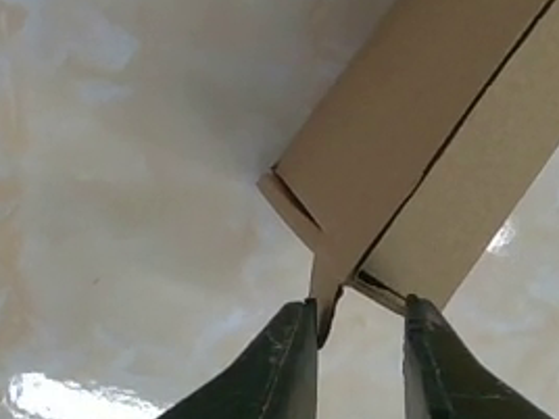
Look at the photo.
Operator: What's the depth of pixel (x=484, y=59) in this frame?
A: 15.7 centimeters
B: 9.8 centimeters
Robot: A
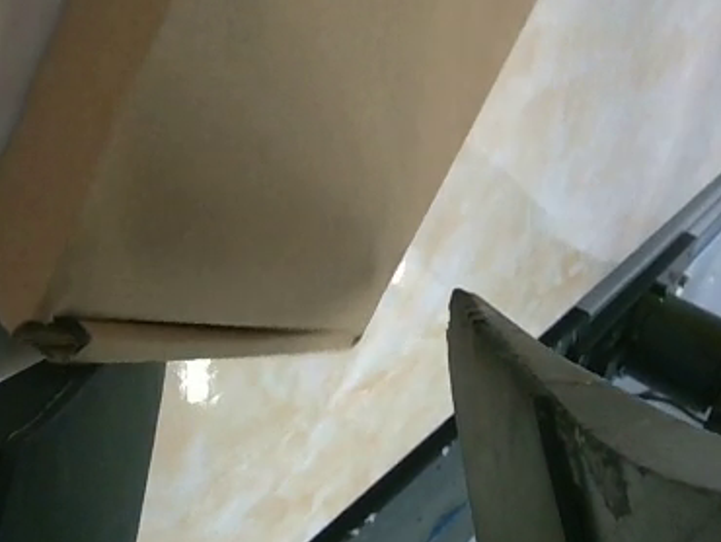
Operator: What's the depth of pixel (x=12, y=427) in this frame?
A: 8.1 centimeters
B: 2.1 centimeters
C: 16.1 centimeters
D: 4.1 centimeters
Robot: A
